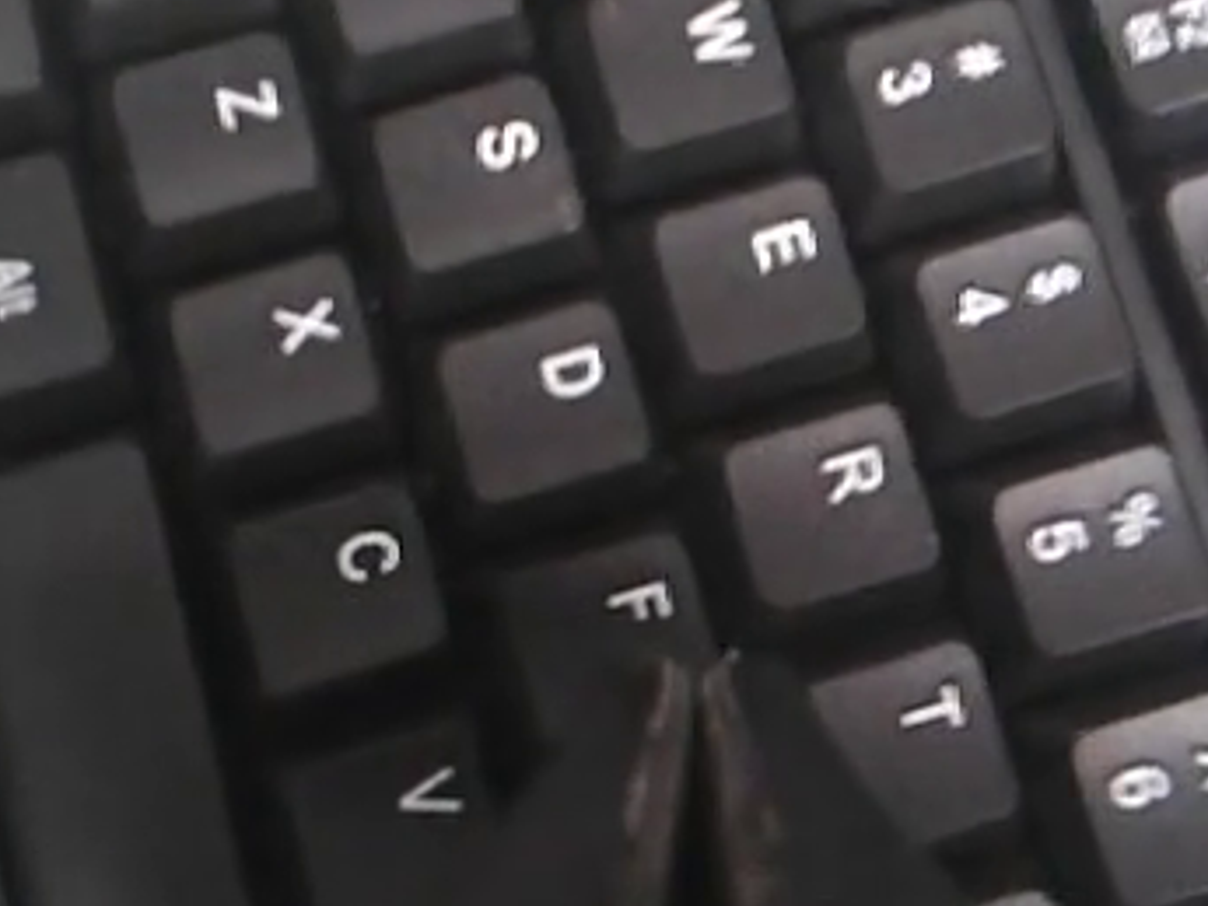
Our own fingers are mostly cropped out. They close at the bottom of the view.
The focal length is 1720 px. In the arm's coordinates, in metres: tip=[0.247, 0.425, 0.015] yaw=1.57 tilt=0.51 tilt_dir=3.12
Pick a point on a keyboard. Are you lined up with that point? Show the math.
Keyboard: at (400, 180)
Spot straight below the gripper: (688, 861)
Offset right in the image ≈ -0.024 m
Offset up in the image ≈ 0.053 m
Image right, in the arm's axes = (cos(yaw), sin(yaw)) = (cos(1.57), sin(1.57)) = (0.001, 1.000)
Image up, in the arm's axes = (-sin(yaw), cos(yaw)) = (-1.000, 0.001)
Move = offset right × image right + offset up × image up = -0.024 × (0.001, 1.000) + 0.053 × (-1.000, 0.001) = (-0.053, -0.024) m
New position = tip + move = (0.247, 0.425) + (-0.053, -0.024) = (0.194, 0.401) m
Length of the move = √((-0.053)² + (-0.024)²) = 0.058 m
Lined up (within 0.02 m)? 0.058 ≥ 0.02, so no
